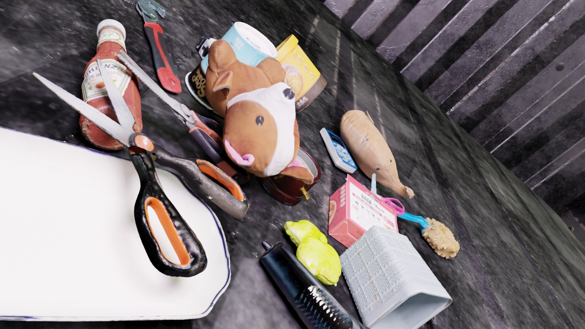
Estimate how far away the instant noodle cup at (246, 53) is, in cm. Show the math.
Edge pixels: (195, 99), (261, 33)
True span across the line of sight ≈ 14.5 cm
Span in pixels = √((261 − 195)² + (99 − 33)²) = 93 px
Focal length ≈ 420 px
Depth = focal length × true span / span in pixels = 420 × 14.5 / 93 = 65.5 cm
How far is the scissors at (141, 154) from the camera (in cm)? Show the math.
Edge pixels: (41, 76), (168, 275)
True span across the line of sight ≈ 21.1 cm
Span in pixels = √((168 − 41)² + (275 − 76)²) = 236 px
Depth = focal length × true span / span in pixels = 420 × 21.1 / 236 = 37.6 cm
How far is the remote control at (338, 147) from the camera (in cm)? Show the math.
Edge pixels: (324, 128), (350, 173)
True span across the line of sight ≈ 10.5 cm
Span in pixels = √((350 − 324)² + (173 − 128)²) = 52 px
Depth = focal length × true span / span in pixels = 420 × 10.5 / 52 = 84.8 cm
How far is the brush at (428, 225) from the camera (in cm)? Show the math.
Edge pixels: (375, 182), (455, 256)
True span across the line of sight ≈ 21.6 cm
Span in pixels = √((455 − 375)² + (256 − 182)²) = 109 px
Depth = focal length × true span / span in pixels = 420 × 21.6 / 109 = 83.2 cm
